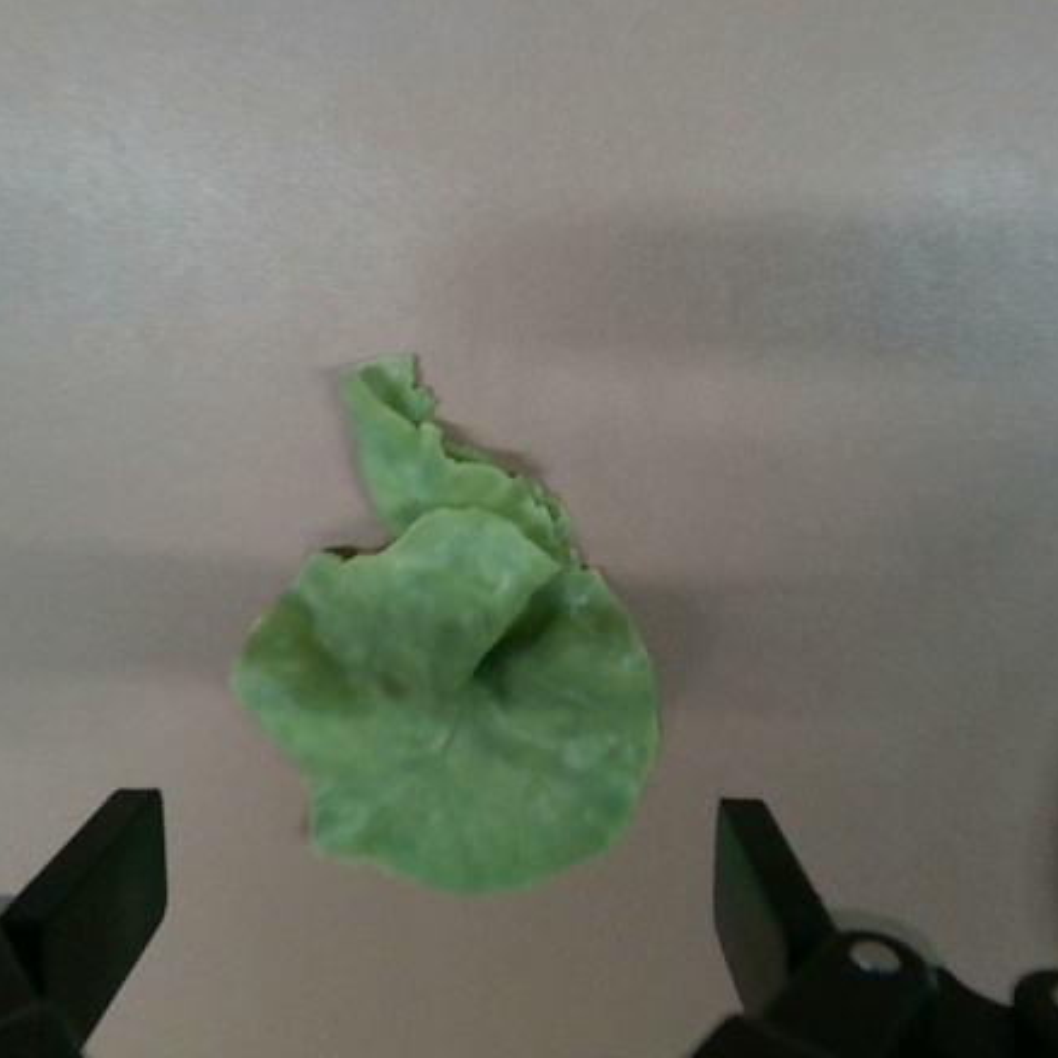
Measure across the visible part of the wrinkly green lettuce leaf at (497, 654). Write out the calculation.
True size ≈ 9.6 cm
Edge pixels: (298, 579), (652, 714)
Size in pixels = √((652 − 298)² + (714 − 579)²) = 379 px
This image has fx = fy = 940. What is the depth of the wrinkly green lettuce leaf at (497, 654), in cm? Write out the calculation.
Depth = focal length × true size ÷ size in pixels = 940 × 9.6 ÷ 379 = 23.8 cm
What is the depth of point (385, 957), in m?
0.266
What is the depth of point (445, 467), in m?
0.218
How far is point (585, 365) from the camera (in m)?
0.225
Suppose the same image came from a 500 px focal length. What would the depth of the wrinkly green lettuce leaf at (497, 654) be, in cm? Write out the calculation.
Depth = focal length × true size ÷ size in pixels = 500 × 9.6 ÷ 379 = 12.7 cm
